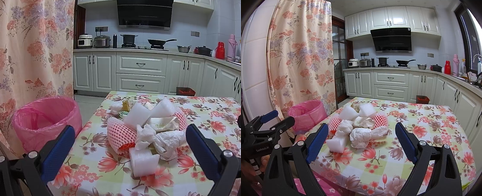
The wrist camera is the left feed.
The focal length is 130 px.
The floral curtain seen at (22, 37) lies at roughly 0.415 metres from the camera.
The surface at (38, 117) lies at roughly 0.474 metres from the camera.
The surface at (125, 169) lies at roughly 0.296 metres from the camera.
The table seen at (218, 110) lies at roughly 0.525 metres from the camera.
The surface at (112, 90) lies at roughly 2.105 metres from the camera.
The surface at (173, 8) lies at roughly 1.854 metres from the camera.
